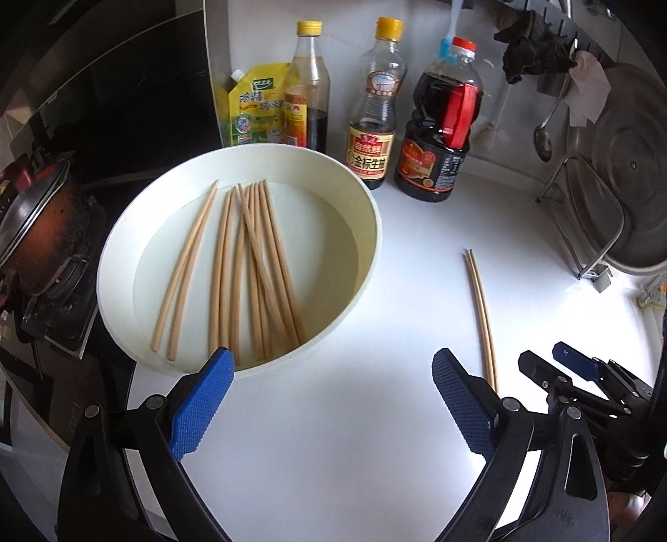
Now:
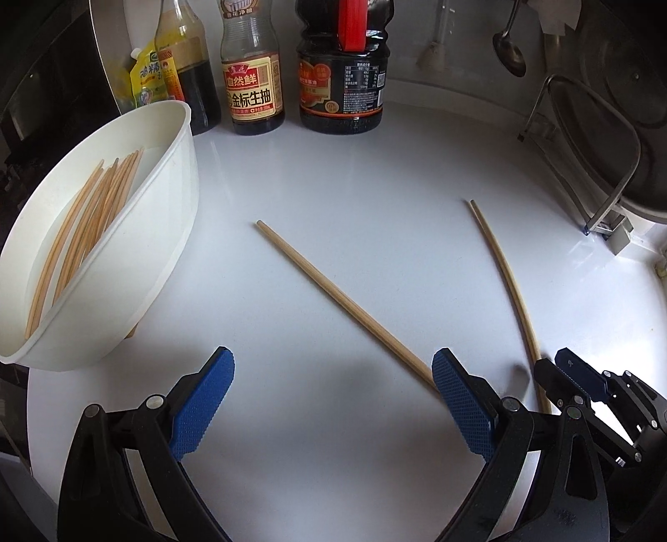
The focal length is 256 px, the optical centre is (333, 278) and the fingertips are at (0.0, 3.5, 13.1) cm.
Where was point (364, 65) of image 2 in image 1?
[457, 158]
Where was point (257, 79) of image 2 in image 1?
[381, 151]
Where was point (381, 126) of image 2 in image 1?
[449, 196]
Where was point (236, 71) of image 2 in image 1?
[367, 140]
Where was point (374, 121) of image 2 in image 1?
[448, 194]
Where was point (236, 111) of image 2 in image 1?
[356, 170]
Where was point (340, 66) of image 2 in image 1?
[442, 157]
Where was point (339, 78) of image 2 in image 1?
[439, 164]
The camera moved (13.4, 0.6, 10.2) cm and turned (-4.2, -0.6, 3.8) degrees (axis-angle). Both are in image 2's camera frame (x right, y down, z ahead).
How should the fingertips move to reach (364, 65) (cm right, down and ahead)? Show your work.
Same point in image 1: (457, 158)
Lens distortion: too large to triangulate
Estimated depth ~ 18.4 cm
Right of the camera ~ 3.1 cm
Down from the camera ~ -20.8 cm
From the fingertips = (right, down, depth) - fingertips = (3.1, -20.8, 18.4) - (0.0, 3.5, 13.1) = (3.1, -24.3, 5.3) cm
If I closed now, would that point be between the fingertips? no
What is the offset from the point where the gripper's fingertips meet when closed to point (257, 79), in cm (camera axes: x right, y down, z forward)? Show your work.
Same point in image 1: (381, 151)
Lens distortion: too large to triangulate
Estimated depth ~ 19.7 cm
Right of the camera ~ -7.9 cm
Down from the camera ~ -20.6 cm
From the fingertips = (right, down, depth) - fingertips = (-7.9, -20.6, 19.7) - (0.0, 3.5, 13.1) = (-7.9, -24.1, 6.6) cm
If I closed now, would that point be between the fingertips? no
